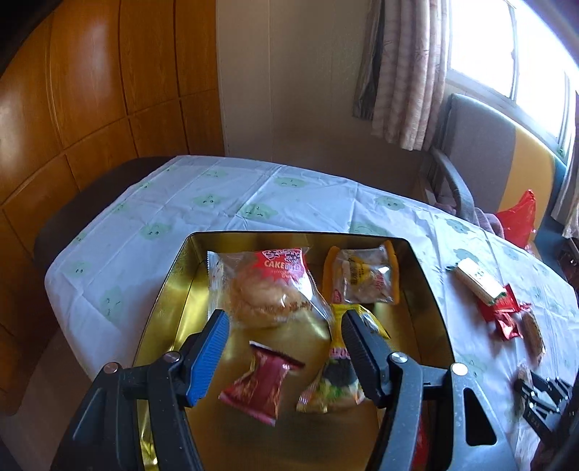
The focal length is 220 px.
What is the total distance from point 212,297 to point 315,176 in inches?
14.32

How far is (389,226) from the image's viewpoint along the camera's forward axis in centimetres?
35.0

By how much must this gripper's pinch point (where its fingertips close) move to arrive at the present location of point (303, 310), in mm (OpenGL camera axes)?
(18, -21, -77)

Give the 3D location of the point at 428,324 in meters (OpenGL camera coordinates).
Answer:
(0.150, -0.075, -0.188)

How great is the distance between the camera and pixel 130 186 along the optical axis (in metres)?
0.482

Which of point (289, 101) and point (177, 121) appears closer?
point (177, 121)

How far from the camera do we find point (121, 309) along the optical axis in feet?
0.766

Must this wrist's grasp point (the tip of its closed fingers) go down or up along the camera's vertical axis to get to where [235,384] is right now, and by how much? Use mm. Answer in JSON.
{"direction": "down", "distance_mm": 78}

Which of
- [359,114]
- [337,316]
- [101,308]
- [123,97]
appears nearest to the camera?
[337,316]

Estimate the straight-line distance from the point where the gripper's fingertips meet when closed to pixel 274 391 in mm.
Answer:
82

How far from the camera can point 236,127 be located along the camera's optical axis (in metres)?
1.449

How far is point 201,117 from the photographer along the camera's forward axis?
4.112 feet

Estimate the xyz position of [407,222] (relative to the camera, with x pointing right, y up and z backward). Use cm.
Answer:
(22.6, 5.6, -36.3)

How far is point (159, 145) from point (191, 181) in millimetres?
887

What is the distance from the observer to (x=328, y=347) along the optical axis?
0.694 ft

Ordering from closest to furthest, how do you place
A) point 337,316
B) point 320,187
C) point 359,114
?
point 337,316
point 320,187
point 359,114

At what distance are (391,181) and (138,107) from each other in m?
1.527

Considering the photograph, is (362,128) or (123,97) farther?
(362,128)

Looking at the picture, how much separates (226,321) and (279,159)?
1.547 metres

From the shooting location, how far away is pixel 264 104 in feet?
4.090

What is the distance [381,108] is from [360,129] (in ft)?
0.978

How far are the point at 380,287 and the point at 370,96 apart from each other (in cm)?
116.1

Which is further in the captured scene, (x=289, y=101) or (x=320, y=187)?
(x=289, y=101)

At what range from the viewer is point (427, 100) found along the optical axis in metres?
0.674

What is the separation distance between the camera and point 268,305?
0.199 meters

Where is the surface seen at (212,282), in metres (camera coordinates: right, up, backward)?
(-0.074, -0.031, -0.221)

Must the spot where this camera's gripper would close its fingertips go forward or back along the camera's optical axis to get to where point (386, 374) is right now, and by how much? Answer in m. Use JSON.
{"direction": "back", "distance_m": 0.064}
